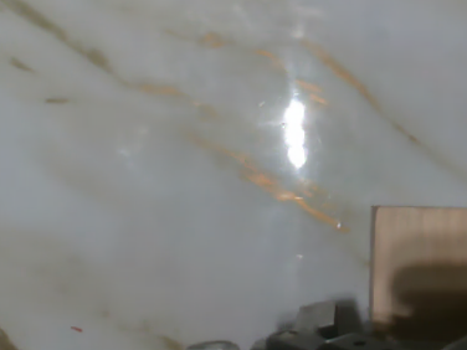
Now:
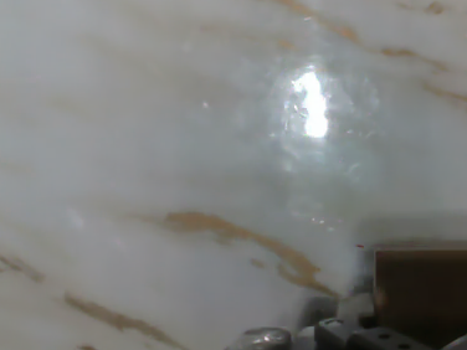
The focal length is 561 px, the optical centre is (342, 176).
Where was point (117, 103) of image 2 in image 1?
out of view
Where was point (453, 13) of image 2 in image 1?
[231, 50]
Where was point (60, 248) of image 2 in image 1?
out of view
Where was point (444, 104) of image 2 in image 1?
[206, 161]
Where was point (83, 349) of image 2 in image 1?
out of view
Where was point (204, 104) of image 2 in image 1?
out of view
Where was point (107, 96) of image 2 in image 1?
out of view
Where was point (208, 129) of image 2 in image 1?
out of view
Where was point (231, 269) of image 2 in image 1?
out of view
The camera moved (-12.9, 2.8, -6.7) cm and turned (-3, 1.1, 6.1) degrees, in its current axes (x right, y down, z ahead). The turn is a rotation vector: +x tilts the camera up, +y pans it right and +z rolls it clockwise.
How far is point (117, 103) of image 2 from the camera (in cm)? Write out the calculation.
Match in image 1: out of view, so can't triangulate
Estimated depth ≈ 32.4 cm
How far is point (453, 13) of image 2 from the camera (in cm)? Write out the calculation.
Match in image 1: (231, 50)
Lens distortion: small
With the camera's turn undone = (231, 50) rotated by (3, -1.1, -6.1) degrees = (204, 32)
Parallax in x = 204 - 453 = -249 px
Pixels from centre = 204 - 342 = -138 px
Depth = (focal length × move right - pixels from centre × move ahead) / parallax = (561 × (-12.9) - (-138) × (-6.7)) / (-249) = (-7236.9 - 924.6) / (-249) = -8161.5 / (-249) = 32.8 cm
